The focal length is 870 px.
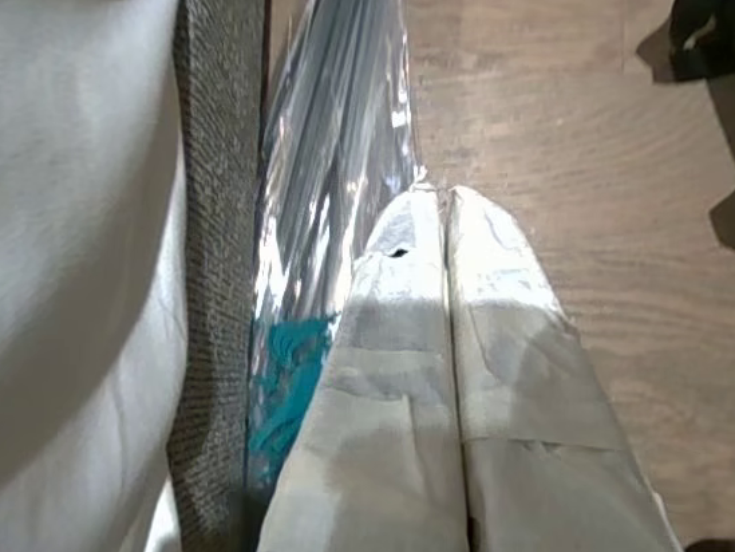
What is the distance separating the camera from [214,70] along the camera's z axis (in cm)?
36.1

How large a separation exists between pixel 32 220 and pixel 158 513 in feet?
0.455

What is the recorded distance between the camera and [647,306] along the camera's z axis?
626 mm

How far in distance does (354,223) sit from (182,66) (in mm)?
255

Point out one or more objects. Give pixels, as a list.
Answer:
- clear plastic bag [334,101]

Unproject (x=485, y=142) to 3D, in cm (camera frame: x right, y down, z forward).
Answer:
(8.6, -9.8, 63.7)

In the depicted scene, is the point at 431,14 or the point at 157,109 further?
the point at 431,14

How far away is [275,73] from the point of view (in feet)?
2.057

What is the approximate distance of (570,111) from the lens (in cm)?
63.9

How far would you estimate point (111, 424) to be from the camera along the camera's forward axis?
23.0cm

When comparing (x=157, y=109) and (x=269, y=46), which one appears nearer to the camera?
(x=157, y=109)

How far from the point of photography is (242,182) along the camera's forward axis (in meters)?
0.456

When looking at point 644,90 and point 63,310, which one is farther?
point 644,90

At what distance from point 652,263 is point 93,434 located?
19.53 inches

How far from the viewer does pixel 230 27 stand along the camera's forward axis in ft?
1.321

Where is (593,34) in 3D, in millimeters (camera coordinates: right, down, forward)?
(168, -180, 643)

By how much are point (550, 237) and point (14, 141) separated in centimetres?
50.7

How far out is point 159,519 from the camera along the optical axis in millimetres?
277
